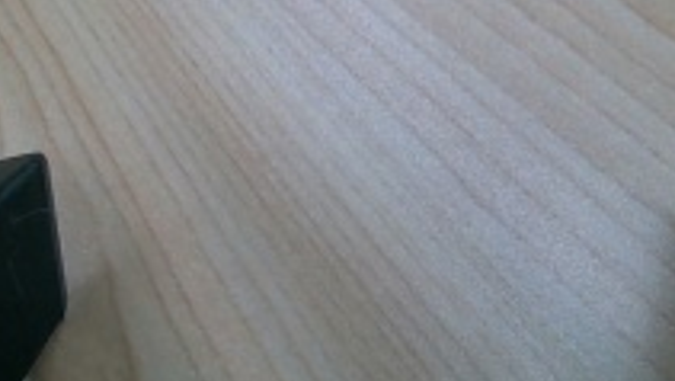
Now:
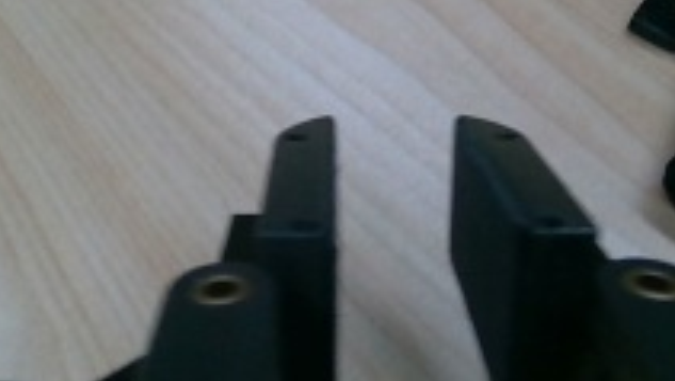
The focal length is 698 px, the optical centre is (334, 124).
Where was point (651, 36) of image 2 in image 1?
out of view
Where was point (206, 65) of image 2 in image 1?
out of view
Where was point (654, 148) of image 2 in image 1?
out of view
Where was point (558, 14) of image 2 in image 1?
out of view
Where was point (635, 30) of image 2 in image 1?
out of view
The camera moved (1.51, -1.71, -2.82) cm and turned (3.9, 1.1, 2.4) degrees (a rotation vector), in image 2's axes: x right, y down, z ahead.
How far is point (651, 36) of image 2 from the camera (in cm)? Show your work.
Same point in image 1: out of view, so can't triangulate
Estimated depth ≈ 16.1 cm
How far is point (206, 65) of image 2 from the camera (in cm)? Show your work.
Same point in image 1: out of view, so can't triangulate
Estimated depth ≈ 15.9 cm
